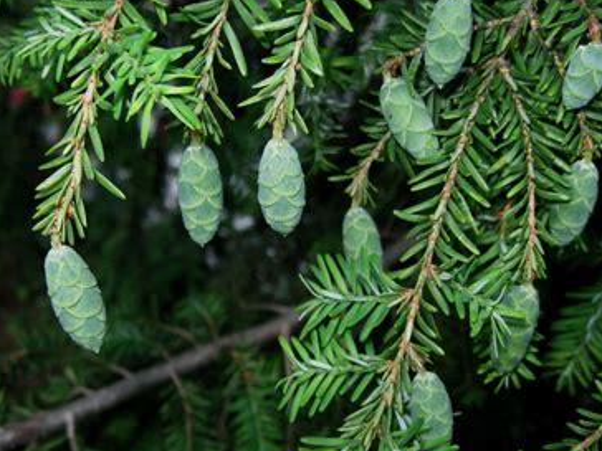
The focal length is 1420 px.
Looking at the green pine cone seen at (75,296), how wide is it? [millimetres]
9 mm.
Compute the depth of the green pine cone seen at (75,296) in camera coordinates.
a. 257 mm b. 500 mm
a
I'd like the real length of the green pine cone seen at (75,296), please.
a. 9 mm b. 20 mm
b
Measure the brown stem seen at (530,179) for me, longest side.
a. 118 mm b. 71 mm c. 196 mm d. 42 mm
d
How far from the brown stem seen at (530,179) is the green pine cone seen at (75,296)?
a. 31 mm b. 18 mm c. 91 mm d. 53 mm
c
